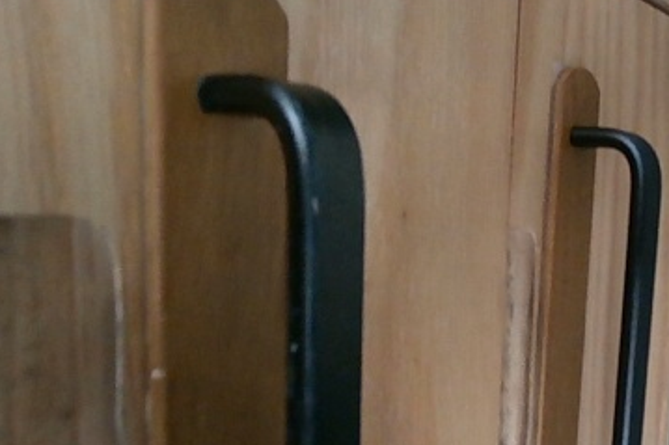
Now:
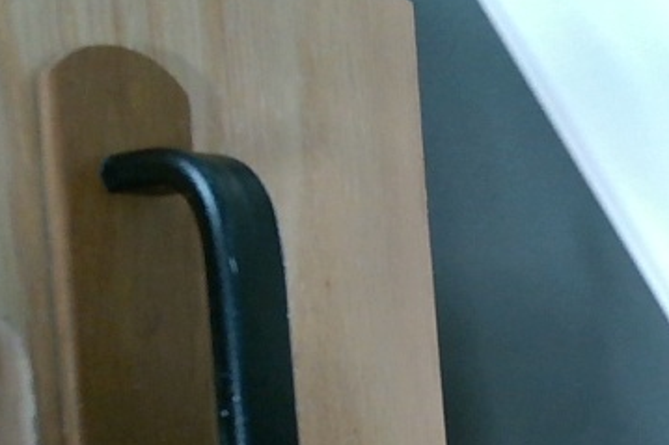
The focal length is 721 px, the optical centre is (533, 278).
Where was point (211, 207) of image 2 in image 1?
moved
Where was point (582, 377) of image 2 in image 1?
out of view
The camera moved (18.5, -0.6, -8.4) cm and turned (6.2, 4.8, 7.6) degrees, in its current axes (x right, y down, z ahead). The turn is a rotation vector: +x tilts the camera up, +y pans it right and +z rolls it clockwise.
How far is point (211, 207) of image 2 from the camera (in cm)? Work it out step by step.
Same point in image 1: it moved, so can't triangulate
Estimated depth ≈ 12.0 cm
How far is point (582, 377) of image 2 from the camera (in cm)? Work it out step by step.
Same point in image 1: out of view, so can't triangulate
Estimated depth ≈ 38.9 cm
